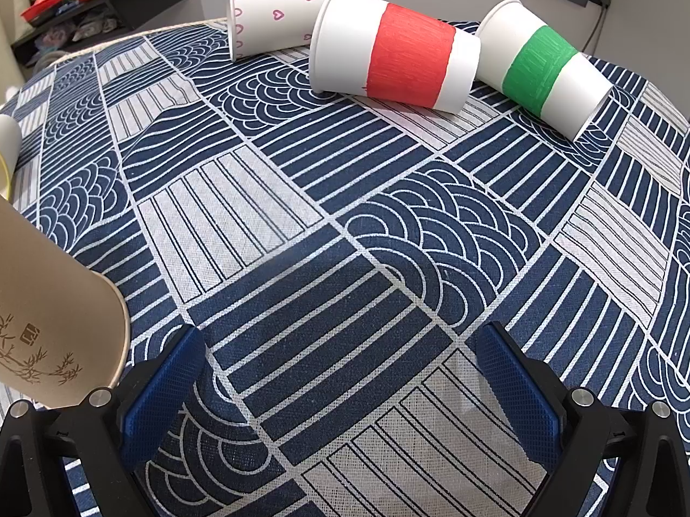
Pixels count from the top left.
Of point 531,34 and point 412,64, point 531,34 is higher.
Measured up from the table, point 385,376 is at 0.0 cm.
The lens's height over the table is 11.6 cm.
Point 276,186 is 0.0 cm above the table.
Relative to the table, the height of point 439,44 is 5.0 cm.
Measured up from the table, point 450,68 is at 3.9 cm.
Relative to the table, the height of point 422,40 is 5.0 cm.
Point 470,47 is 5.0 cm above the table.
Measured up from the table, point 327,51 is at 4.3 cm.
